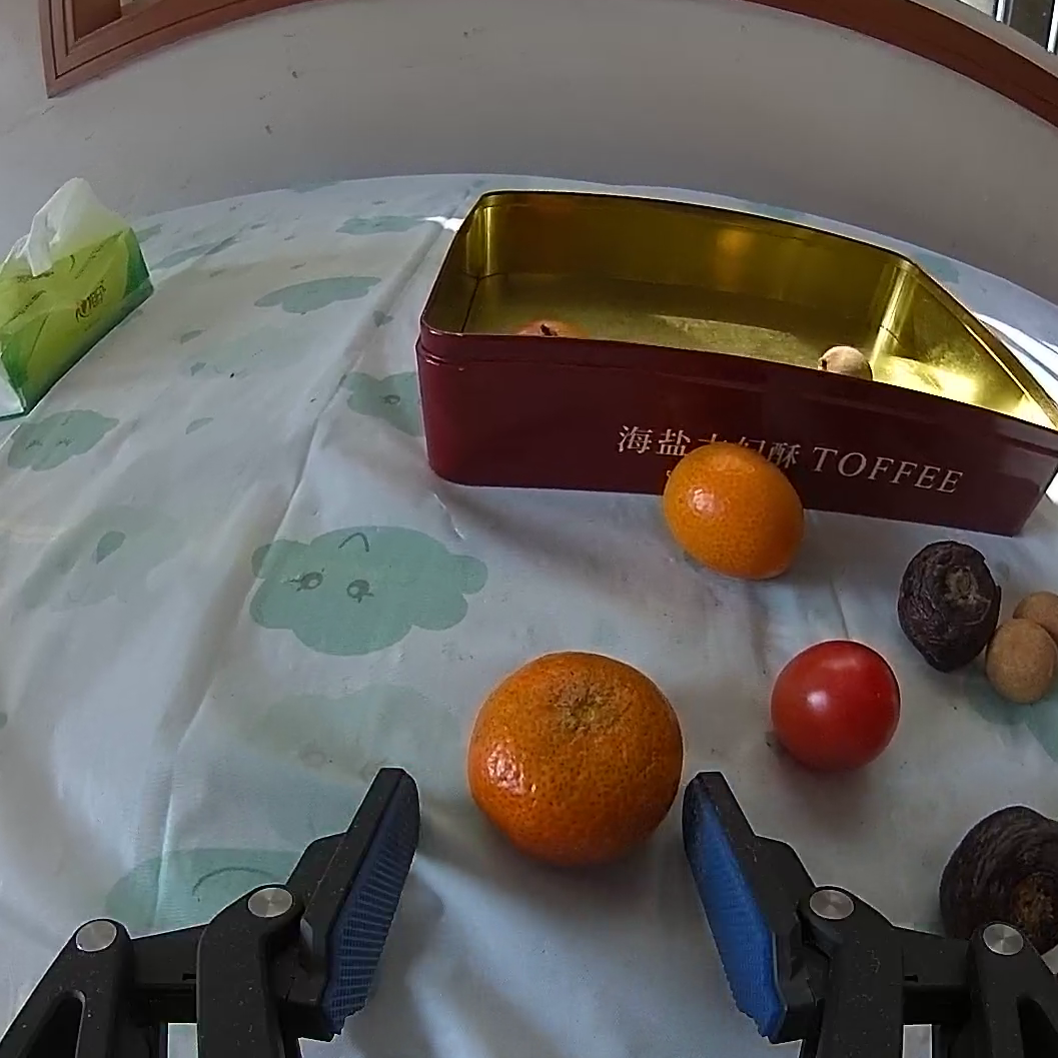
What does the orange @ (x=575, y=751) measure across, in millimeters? 39 mm
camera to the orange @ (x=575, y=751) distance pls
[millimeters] 104 mm
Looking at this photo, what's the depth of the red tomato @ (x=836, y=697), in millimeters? 118 mm
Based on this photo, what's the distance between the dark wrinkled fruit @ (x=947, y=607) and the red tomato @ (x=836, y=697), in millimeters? 60 mm
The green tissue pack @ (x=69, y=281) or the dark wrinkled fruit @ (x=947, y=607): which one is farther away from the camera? the green tissue pack
